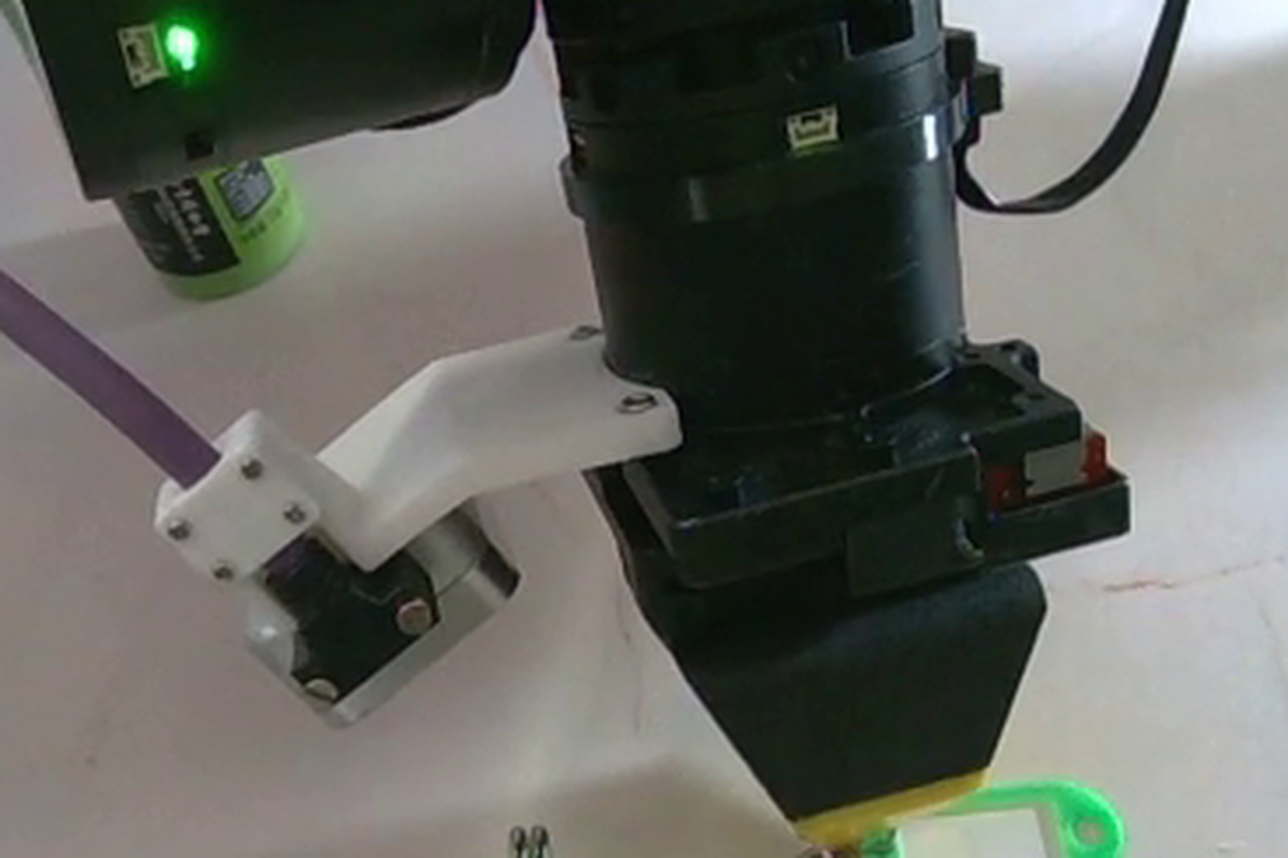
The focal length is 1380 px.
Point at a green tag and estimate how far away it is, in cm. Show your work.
Pixel: (1009, 842)
Opposite edges: (869, 843), (1121, 836)
Size in pixels = sqrt((1121 - 869)^2 + (843 - 836)^2) = 252 px
Actual size: about 4.8 cm
Depth = focal length * actual size / size in pixels = 1380 * 4.8 / 252 = 26.3 cm
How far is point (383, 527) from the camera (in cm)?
20.5
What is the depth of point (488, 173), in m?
0.421
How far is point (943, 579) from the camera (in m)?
0.213
